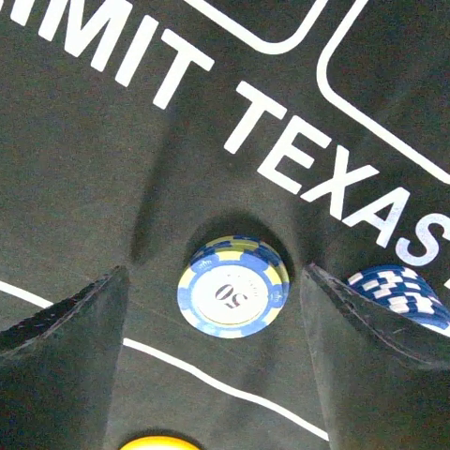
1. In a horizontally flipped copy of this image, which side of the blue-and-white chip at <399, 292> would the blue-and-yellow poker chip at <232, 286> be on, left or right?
right
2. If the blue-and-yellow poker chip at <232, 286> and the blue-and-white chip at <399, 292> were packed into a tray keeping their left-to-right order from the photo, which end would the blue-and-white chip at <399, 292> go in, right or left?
right
